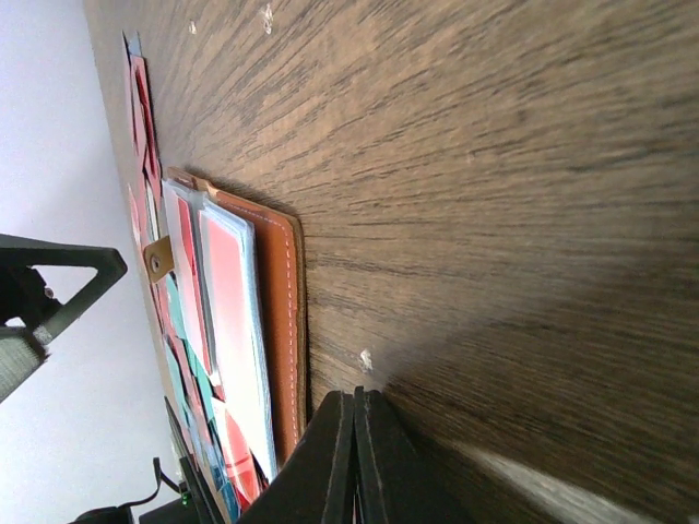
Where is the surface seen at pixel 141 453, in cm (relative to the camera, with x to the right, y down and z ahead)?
(-37.0, 34.5, 75.9)

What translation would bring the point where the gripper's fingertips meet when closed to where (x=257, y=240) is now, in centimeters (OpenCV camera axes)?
(-2.8, -4.1, 2.9)

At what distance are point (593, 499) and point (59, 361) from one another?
0.82 meters

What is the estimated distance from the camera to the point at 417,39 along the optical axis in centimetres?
6.3

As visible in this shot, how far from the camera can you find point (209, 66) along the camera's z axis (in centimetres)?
15.4

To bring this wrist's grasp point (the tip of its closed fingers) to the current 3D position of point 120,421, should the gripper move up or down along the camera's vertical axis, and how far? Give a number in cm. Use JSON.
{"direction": "down", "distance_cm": 24.5}

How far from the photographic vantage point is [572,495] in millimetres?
55

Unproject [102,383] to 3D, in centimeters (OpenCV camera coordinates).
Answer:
(-41.8, 20.8, 71.9)

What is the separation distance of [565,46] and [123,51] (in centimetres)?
39.4

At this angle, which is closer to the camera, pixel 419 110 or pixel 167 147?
pixel 419 110

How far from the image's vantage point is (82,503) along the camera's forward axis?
0.72m

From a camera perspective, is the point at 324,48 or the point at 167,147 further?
the point at 167,147

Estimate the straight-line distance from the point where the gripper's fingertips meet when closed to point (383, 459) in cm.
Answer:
3.1

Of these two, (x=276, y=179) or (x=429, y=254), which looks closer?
(x=429, y=254)

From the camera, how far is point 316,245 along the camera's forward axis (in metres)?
0.11

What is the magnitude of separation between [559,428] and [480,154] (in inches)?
1.48

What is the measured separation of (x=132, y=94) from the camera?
1.071 feet

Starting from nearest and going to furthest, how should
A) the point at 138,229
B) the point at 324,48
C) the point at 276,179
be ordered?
1. the point at 324,48
2. the point at 276,179
3. the point at 138,229

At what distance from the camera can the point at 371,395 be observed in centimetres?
8.8

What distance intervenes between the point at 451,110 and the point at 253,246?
77mm

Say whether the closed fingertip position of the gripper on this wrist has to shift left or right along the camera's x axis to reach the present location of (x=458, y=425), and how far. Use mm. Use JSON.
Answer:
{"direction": "right", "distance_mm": 17}

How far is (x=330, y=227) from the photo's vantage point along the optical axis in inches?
3.86

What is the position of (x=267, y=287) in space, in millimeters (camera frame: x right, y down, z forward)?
(-24, 8, 125)

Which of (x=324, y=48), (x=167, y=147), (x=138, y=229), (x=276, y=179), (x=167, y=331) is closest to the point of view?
(x=324, y=48)

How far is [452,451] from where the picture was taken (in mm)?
75

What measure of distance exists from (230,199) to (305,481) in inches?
4.14

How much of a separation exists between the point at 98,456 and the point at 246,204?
2.613ft
